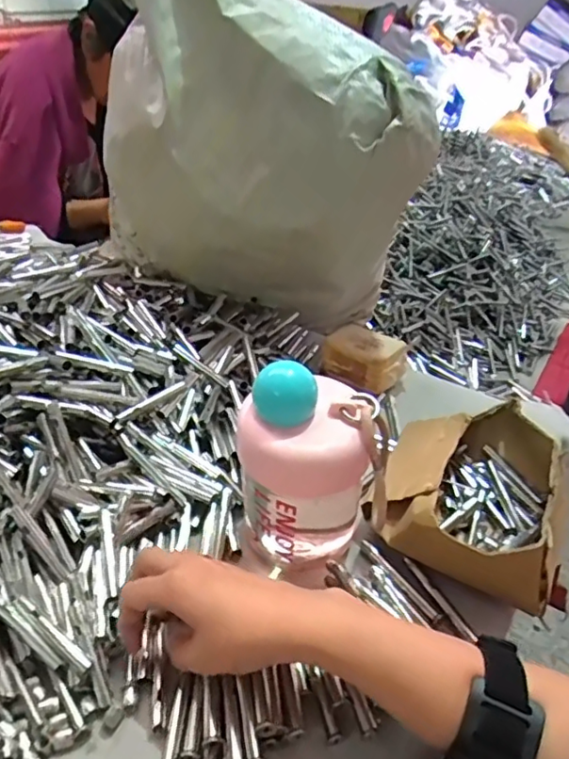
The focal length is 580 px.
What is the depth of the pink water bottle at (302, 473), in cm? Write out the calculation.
Endpoints: (305, 367), (305, 588)
Real size ≈ 15.8 cm
Size in the image = 588 − 367 = 221 px
Distance = focal length × real size ÷ size in the image = 580 × 15.8 ÷ 221 = 41.5 cm
